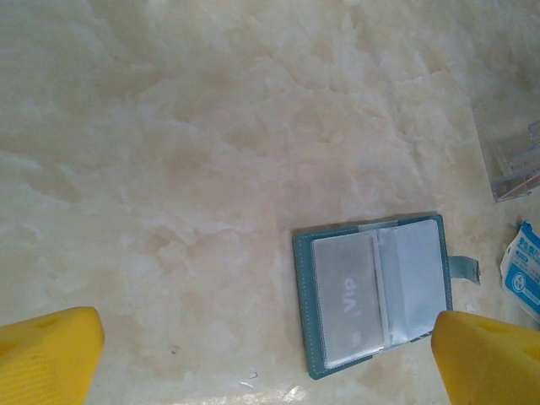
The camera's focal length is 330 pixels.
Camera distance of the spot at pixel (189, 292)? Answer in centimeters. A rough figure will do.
21 centimeters
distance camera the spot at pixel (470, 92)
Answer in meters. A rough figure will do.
0.35 meters
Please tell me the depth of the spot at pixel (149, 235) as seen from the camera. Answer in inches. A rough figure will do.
8 inches
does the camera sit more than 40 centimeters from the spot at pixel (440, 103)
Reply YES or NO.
NO
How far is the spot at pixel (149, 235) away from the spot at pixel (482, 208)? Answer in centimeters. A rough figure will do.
33 centimeters
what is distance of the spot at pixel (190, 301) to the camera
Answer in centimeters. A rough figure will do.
21 centimeters
